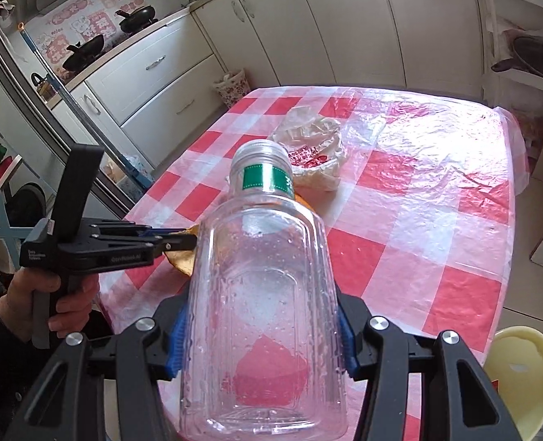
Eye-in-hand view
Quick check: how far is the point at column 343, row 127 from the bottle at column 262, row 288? Somewhere around 29.1 cm.
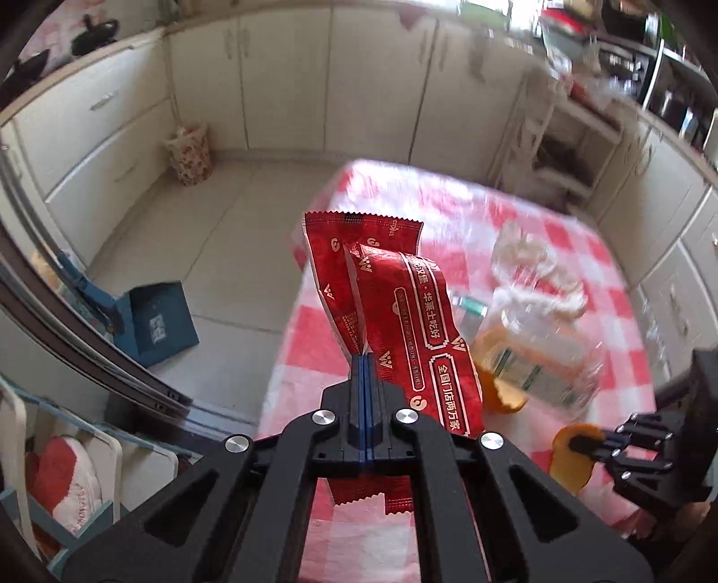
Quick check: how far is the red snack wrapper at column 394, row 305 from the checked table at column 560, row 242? Somewhere around 39.2 cm.
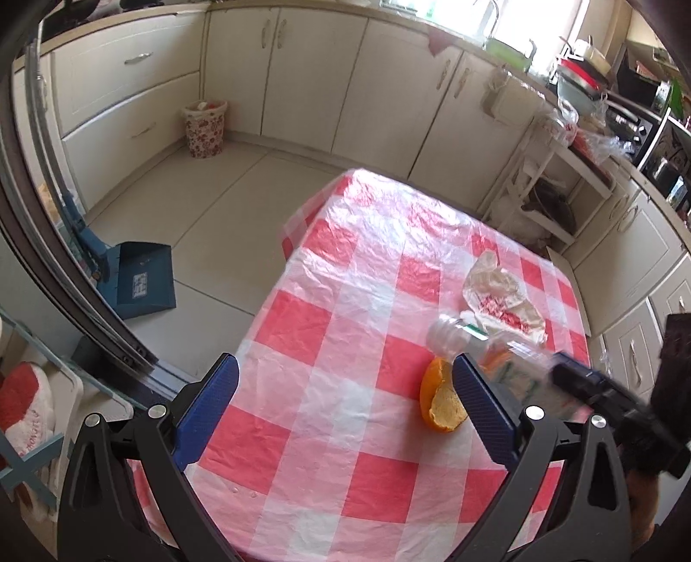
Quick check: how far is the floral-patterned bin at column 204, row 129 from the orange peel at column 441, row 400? Somewhere around 129.5 cm.
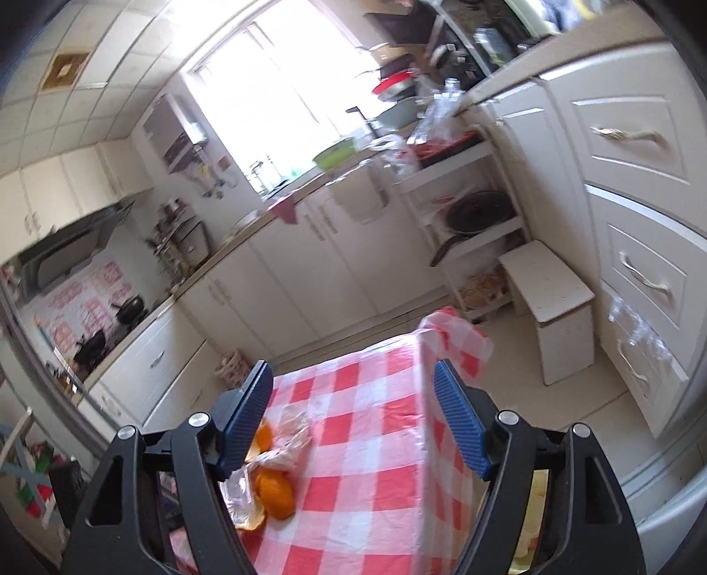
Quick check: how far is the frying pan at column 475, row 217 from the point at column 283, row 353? Somewhere around 130.5 cm.
